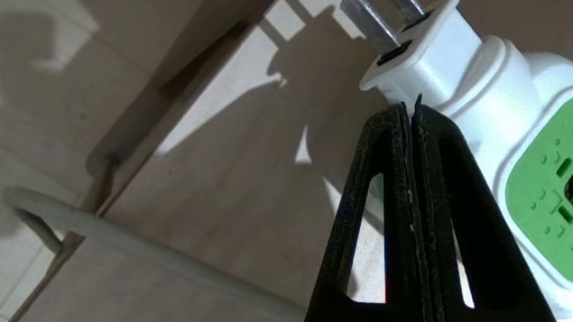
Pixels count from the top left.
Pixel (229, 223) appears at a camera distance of 0.192 metres.
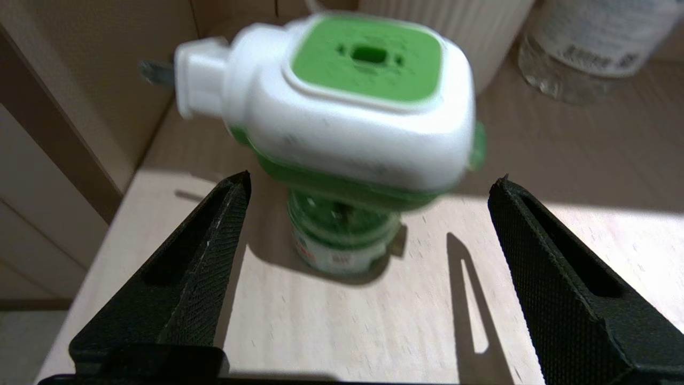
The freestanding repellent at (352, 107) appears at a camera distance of 0.077 metres.
